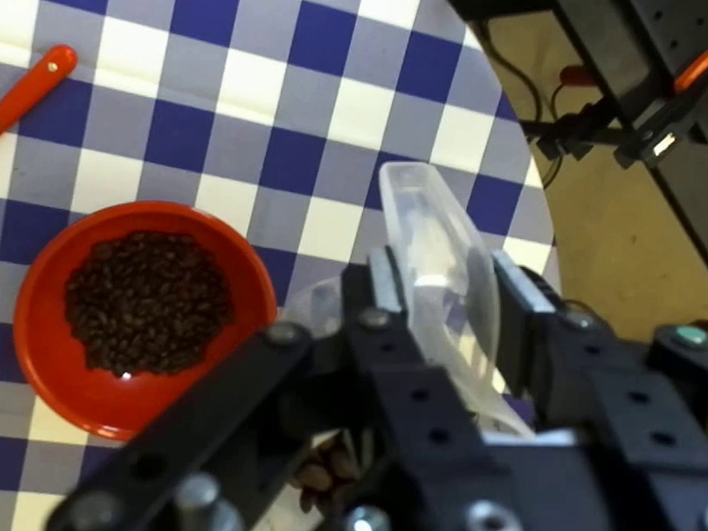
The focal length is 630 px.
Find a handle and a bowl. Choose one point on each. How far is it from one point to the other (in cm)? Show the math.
Handle: pixel (58, 62), depth ≈ 40.9 cm
Bowl: pixel (111, 404), depth ≈ 44.1 cm
Difference in the image plane ≈ 23.1 cm
Depth difference = 44.1 − 40.9 = 3.2 cm
Straight-line distance = √(difference in the image plane² + depth difference²) = √(23.1² + 3.2²) = 23.3 cm
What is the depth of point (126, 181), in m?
0.441
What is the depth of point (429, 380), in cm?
10.2
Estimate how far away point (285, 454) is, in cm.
12.0
